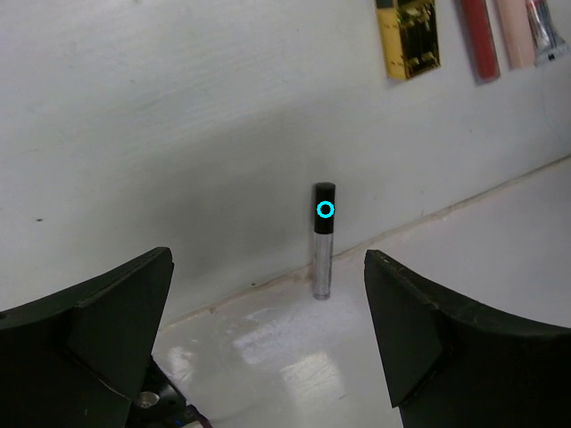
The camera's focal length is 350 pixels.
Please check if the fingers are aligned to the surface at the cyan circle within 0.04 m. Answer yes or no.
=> No.
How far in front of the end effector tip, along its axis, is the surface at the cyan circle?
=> Still 0.073 m.
